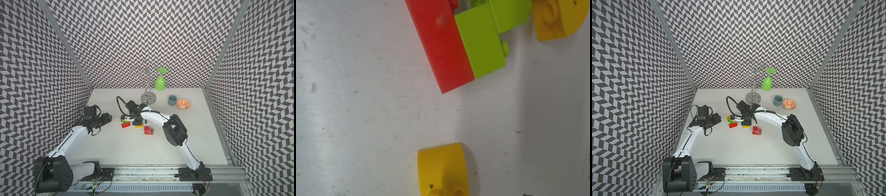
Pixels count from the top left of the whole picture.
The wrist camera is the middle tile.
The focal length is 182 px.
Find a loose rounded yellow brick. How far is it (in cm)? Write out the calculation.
Location: (444, 184)
Edge pixels: (420, 193), (468, 186)
Span in the image = √((468 − 420)² + (193 − 186)²) = 49 px
Real span ≈ 3.3 cm
Depth = focal length × real span / span in the image = 182 × 3.3 / 49 = 12.3 cm
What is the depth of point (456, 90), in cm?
13.4
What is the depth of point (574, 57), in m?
0.15
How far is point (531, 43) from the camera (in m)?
0.14
